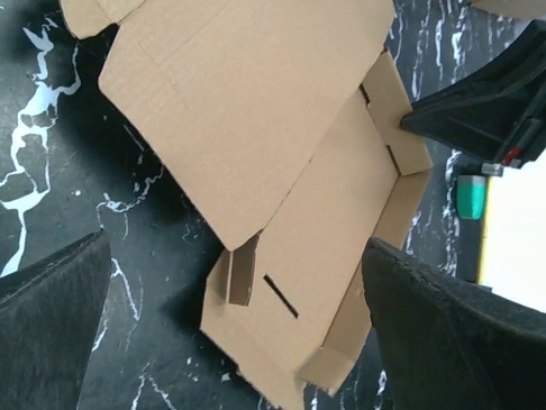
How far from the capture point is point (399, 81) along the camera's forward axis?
14.48 inches

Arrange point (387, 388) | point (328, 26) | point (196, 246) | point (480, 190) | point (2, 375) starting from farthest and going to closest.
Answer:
point (480, 190)
point (387, 388)
point (328, 26)
point (196, 246)
point (2, 375)

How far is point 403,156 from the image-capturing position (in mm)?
417

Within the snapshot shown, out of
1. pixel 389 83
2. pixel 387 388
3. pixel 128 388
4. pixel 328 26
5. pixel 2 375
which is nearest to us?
pixel 2 375

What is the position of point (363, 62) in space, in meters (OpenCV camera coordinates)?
(0.065, -0.104, 0.322)

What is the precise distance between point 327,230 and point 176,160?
18.0cm

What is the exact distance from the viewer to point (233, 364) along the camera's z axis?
0.283m

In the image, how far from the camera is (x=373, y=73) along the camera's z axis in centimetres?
36.4

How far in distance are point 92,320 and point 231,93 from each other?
137 mm

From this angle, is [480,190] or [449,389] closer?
[449,389]

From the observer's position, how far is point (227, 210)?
0.735 feet

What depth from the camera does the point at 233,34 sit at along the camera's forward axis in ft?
0.740

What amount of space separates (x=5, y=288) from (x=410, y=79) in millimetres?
437

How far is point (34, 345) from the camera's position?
0.302ft

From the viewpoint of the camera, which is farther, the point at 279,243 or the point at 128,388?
the point at 279,243

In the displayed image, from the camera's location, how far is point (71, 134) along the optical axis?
198 mm

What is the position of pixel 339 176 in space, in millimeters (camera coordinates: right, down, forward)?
(53, -23, 362)

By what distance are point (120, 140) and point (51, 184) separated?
4.2 centimetres

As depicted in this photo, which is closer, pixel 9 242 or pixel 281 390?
pixel 9 242

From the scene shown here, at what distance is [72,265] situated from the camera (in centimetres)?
11.3

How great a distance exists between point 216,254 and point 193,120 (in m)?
0.093

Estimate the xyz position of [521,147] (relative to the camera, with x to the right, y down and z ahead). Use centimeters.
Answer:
(19.6, -4.6, 36.0)

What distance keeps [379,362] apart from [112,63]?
36.4 cm
